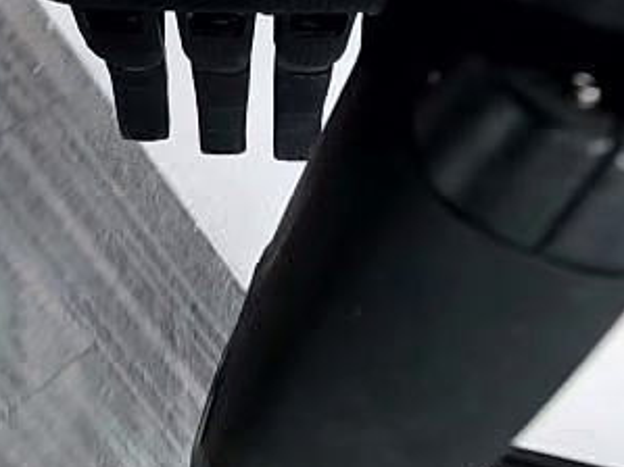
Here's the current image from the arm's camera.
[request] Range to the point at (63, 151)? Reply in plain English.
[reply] About 0.582 metres.
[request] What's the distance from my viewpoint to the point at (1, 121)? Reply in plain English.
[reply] Depth: 0.557 metres.
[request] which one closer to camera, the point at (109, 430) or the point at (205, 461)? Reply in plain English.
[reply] The closer one is the point at (205, 461).
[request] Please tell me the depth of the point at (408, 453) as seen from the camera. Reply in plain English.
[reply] About 0.065 metres.
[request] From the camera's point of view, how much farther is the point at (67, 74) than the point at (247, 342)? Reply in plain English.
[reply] Roughly 0.525 metres farther from the camera.
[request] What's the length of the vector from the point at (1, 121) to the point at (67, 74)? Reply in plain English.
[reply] approx 0.081 metres
